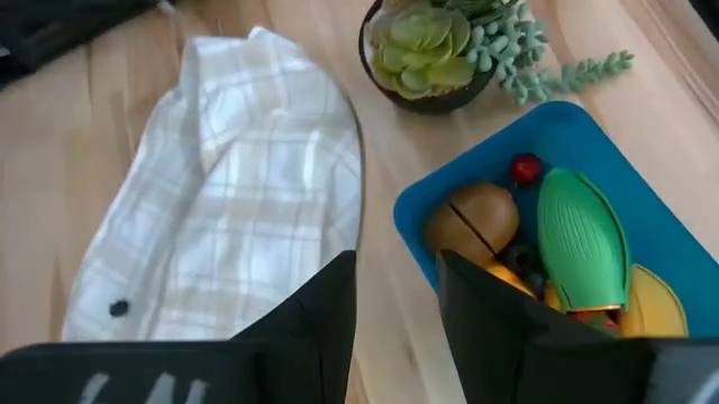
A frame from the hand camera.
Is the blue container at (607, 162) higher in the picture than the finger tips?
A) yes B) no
A
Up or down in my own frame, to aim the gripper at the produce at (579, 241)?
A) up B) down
B
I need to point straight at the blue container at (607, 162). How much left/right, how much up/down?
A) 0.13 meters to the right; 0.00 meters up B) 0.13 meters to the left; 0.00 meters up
A
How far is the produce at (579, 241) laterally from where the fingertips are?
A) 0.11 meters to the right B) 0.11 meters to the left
A
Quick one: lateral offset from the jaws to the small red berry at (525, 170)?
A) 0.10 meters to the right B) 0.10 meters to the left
A
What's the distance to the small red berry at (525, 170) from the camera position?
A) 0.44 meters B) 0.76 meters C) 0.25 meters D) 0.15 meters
C
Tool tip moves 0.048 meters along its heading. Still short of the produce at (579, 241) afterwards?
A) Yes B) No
A
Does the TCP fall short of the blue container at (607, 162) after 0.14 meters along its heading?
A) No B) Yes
A
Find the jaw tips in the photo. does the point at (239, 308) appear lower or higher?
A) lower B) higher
A
